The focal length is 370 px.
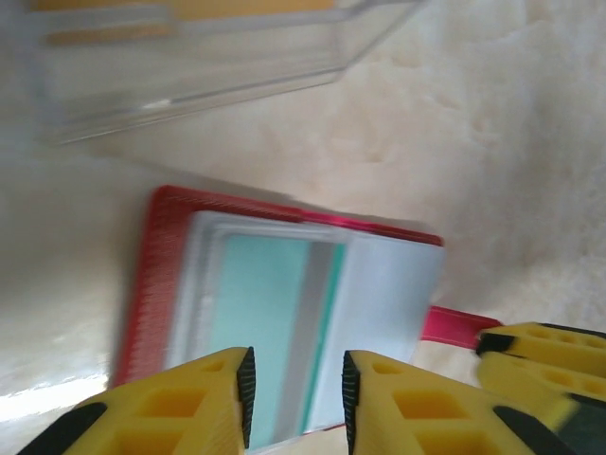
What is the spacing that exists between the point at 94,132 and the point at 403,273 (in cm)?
14.5

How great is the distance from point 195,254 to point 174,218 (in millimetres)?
13

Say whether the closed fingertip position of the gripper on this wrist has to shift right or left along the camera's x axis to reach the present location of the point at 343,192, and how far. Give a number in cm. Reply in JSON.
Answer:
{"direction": "right", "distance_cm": 1.9}

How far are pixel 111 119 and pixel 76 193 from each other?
2.3cm

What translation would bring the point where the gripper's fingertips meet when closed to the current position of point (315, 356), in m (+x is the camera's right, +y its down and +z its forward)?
(0.007, 0.020, 0.067)

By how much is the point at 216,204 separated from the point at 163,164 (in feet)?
0.068

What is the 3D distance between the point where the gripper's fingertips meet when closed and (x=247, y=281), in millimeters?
46

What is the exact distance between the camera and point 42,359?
0.107m

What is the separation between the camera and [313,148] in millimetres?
149

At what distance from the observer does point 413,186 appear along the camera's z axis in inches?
7.48

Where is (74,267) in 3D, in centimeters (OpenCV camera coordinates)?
(-6.4, 1.1, 10.7)

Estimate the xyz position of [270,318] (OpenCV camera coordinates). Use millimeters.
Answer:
(-10, 33, 141)

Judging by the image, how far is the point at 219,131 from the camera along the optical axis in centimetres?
12.4

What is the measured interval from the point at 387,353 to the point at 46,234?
0.519 ft

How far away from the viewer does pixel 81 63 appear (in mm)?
96

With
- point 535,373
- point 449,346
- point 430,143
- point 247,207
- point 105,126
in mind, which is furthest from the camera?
point 449,346

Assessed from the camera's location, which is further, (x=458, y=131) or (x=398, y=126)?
(x=458, y=131)

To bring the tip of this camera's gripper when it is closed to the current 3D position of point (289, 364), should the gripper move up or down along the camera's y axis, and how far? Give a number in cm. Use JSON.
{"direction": "down", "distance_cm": 2.0}

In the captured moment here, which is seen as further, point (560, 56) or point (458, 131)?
point (560, 56)

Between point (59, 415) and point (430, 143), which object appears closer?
point (59, 415)

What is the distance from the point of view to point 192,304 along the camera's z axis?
12.3 cm

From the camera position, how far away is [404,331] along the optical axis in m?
0.195

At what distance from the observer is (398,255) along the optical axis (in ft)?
0.593

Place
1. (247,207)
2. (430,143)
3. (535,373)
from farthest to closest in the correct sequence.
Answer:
(430,143) → (535,373) → (247,207)

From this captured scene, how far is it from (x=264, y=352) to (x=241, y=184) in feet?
0.211

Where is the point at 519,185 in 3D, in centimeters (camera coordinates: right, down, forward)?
(15.6, -3.2, 25.9)

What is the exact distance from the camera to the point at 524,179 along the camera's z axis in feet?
0.855
